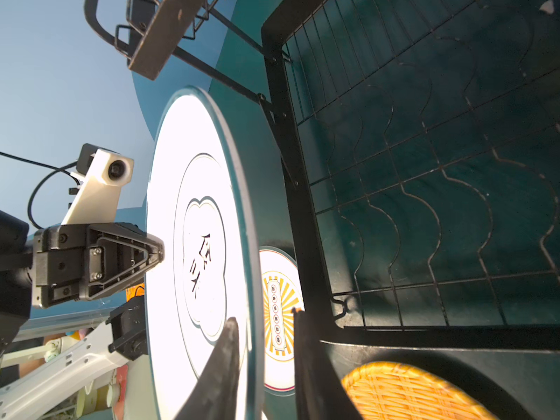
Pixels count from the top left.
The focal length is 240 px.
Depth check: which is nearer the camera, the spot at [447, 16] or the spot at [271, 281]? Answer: The spot at [447, 16]
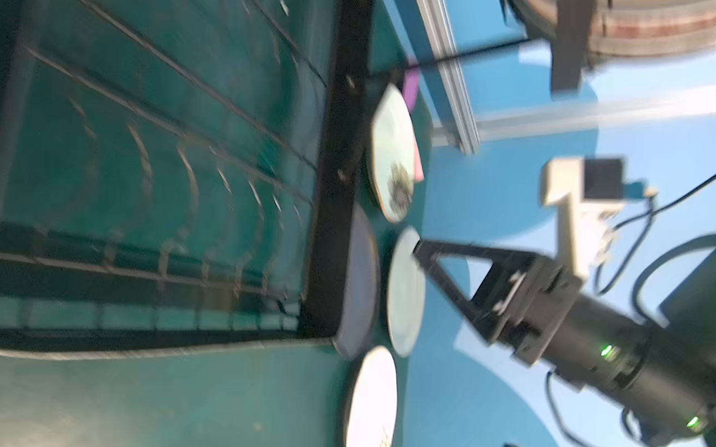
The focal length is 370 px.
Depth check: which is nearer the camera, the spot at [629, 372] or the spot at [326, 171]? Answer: The spot at [629, 372]
